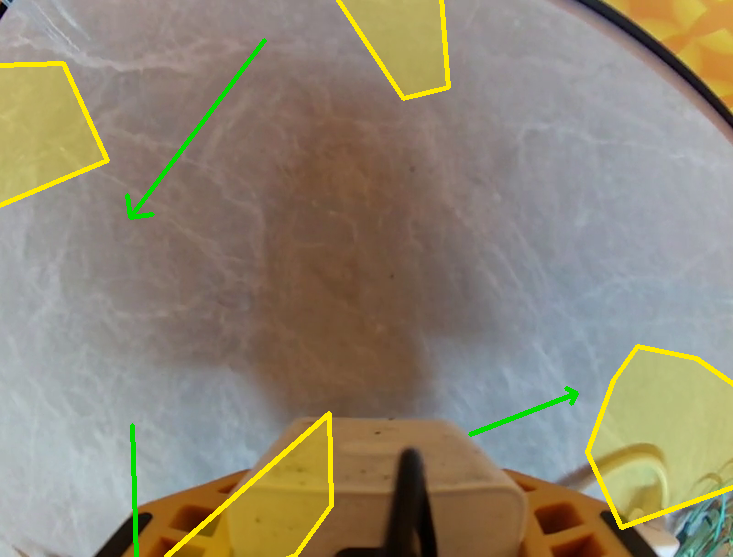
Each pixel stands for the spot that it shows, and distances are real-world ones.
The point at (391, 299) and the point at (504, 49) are 13.2cm apart.
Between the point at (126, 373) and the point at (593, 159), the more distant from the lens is the point at (593, 159).
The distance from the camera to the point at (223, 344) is 13.6cm.
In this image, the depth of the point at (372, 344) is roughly 14.3cm.
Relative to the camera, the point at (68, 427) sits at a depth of 12.9cm.
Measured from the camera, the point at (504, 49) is 14.7cm away.
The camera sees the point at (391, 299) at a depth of 14.4cm.
